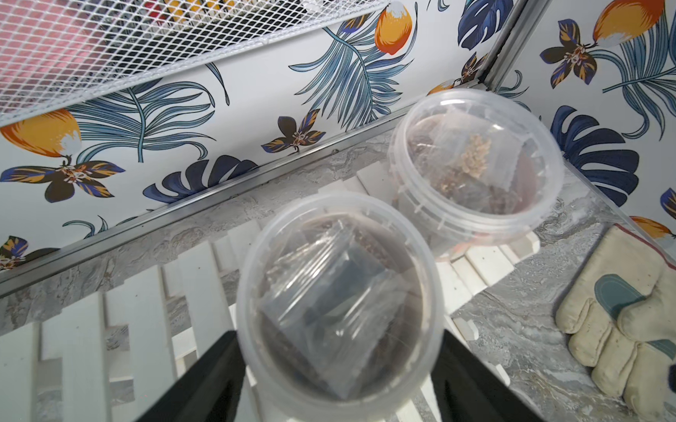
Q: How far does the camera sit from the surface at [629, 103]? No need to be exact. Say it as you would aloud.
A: Forty-six centimetres.
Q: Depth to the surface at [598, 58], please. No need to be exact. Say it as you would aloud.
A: Forty-seven centimetres.
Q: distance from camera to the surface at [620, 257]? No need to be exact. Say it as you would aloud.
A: Forty-three centimetres.
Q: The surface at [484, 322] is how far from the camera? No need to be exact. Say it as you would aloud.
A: Forty centimetres.
